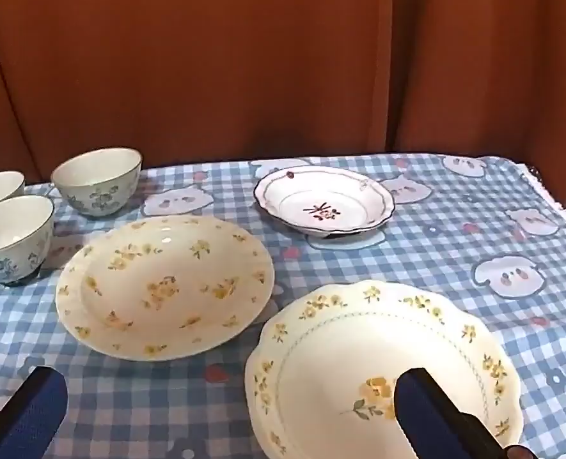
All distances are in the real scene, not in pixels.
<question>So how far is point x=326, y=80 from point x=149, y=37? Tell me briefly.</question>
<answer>roughly 271 millimeters</answer>
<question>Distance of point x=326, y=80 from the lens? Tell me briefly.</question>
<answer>Looks like 581 millimeters.</answer>
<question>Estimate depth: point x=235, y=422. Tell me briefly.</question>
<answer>I'd estimate 259 millimeters.</answer>
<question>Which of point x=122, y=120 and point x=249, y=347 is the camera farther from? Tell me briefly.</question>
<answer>Farther: point x=122, y=120</answer>
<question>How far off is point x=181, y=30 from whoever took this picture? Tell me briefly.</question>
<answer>498 millimeters from the camera.</answer>
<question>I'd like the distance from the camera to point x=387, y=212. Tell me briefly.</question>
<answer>Close to 460 millimeters.</answer>
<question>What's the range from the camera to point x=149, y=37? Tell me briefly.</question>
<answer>Somewhere near 492 millimeters.</answer>
